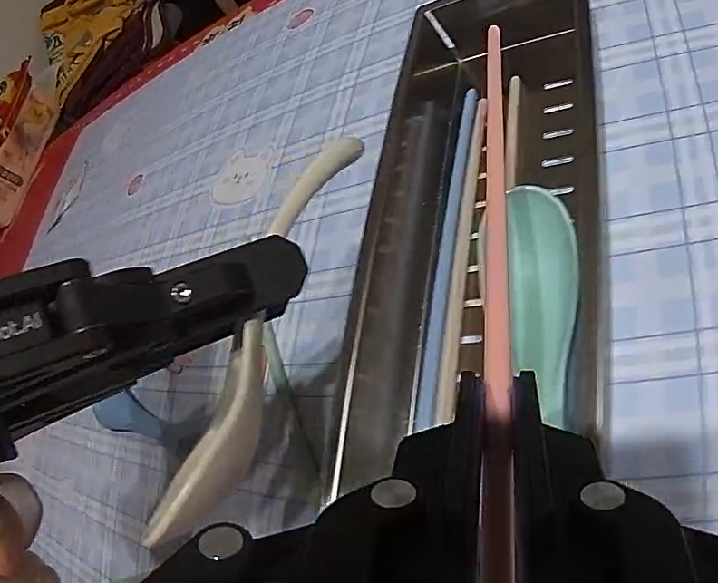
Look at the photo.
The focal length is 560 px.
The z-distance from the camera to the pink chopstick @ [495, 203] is 14.8 cm.
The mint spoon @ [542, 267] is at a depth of 19.0 cm.
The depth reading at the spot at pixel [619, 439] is 16.9 cm.
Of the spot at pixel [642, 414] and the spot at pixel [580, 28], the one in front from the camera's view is the spot at pixel [642, 414].
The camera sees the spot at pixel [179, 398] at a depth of 33.1 cm.
